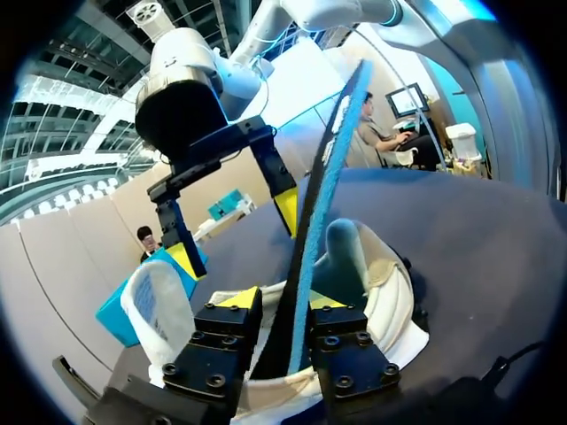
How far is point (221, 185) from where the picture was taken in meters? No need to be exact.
2.4 m
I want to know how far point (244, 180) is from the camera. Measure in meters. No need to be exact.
2.3 m
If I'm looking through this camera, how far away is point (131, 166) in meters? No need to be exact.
4.6 m
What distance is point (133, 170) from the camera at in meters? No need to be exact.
4.6 m
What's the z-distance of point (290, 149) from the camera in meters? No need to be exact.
2.1 m
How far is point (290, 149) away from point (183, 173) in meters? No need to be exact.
2.1 m
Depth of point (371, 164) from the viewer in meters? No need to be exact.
2.0 m
